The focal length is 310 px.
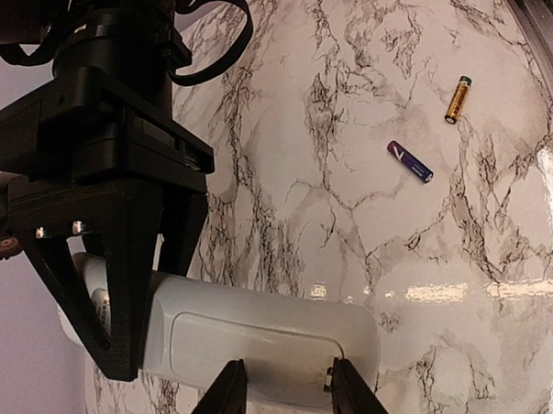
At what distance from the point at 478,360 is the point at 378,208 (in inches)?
5.33

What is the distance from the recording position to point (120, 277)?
90 mm

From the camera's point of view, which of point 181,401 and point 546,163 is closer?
point 546,163

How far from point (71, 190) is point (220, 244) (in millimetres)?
243

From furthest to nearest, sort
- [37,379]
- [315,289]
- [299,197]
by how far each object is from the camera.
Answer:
[37,379]
[299,197]
[315,289]

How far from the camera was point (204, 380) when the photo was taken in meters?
0.099

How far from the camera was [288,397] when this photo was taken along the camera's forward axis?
0.308 ft

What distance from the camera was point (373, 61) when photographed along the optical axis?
0.270 m

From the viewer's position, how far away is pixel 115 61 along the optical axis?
9.7cm

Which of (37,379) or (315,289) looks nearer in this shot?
(315,289)

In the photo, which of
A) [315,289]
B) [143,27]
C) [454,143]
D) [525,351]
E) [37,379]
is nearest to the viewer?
[143,27]

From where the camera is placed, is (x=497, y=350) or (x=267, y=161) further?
(x=267, y=161)

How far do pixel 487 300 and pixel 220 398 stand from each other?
0.181m

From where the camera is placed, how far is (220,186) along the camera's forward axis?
0.348 metres

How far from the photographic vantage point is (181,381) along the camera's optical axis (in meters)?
0.103

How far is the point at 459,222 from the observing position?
190 mm

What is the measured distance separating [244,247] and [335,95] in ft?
0.570

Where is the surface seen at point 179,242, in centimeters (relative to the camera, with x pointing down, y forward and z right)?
(1.5, 12.9, -4.2)

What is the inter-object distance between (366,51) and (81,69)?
0.283 m

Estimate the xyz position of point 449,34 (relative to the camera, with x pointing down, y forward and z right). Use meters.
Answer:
(-0.162, 0.226, 0.160)

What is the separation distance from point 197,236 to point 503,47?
0.922 feet

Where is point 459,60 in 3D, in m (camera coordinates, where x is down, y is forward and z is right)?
(-0.128, 0.216, 0.158)

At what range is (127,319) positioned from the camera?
0.094m
